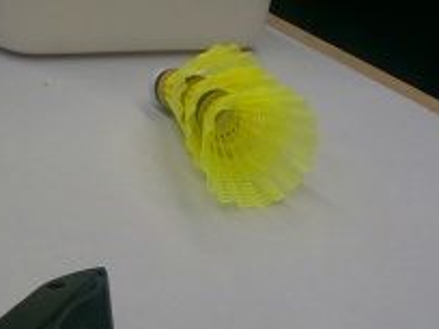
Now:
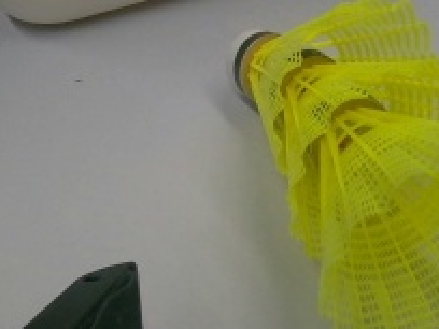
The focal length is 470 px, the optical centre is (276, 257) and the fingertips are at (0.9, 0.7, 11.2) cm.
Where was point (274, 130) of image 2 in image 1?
[182, 121]
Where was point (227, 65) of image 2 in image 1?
[150, 94]
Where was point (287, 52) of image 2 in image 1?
[182, 78]
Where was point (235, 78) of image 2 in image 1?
[155, 95]
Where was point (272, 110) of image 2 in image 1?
[179, 111]
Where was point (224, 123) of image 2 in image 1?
[149, 121]
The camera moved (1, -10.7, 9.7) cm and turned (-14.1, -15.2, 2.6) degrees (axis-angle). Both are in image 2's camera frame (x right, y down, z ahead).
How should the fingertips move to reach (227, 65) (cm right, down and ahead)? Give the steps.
Match in image 1: (150, 94)
Lens distortion: small
Corrected for the turn = (150, 94) rotated by (14.1, 15.2, -2.6) degrees = (260, -37)
Shift in y = -37 - 65 = -102 px
Pixels from centre = -37 - 257 = -294 px
Depth = (focal length × move down - pixels from centre × move ahead) / shift = (470 × (-10.7) - (-294) × 9.7) / (-102) = (-5029 - (-2851.8)) / (-102) = -2177.2 / (-102) = 21.3 cm
Right of the camera = (x - centre x) × depth / focal length = (227 - 276) × 21.3 / 470 = -2.2 cm
Down from the camera = (y - centre y) × depth / focal length = (65 - 257) × 21.3 / 470 = -8.7 cm
Offset = (right, down, depth) - fingertips = (-2.2, -8.7, 21.3) - (0.9, 0.7, 11.2) = (-3.1, -9.4, 10.1) cm
Would closing now pinch that exact spot? no
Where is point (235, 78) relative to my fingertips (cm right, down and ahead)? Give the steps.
Match in image 1: (155, 95)
Lens distortion: small
Corrected for the turn = (155, 95) rotated by (14.1, 15.2, -2.6) degrees = (265, -37)
Shift in y = -37 - 78 = -115 px
Pixels from centre = -37 - 257 = -294 px
Depth = (focal length × move down - pixels from centre × move ahead) / shift = (470 × (-10.7) - (-294) × 9.7) / (-115) = (-5029 - (-2851.8)) / (-115) = -2177.2 / (-115) = 18.9 cm
Right of the camera = (x - centre x) × depth / focal length = (235 - 276) × 18.9 / 470 = -1.6 cm
Down from the camera = (y - centre y) × depth / focal length = (78 - 257) × 18.9 / 470 = -7.2 cm
Offset = (right, down, depth) - fingertips = (-1.6, -7.2, 18.9) - (0.9, 0.7, 11.2) = (-2.5, -7.9, 7.7) cm
Would closing now pinch that exact spot? no
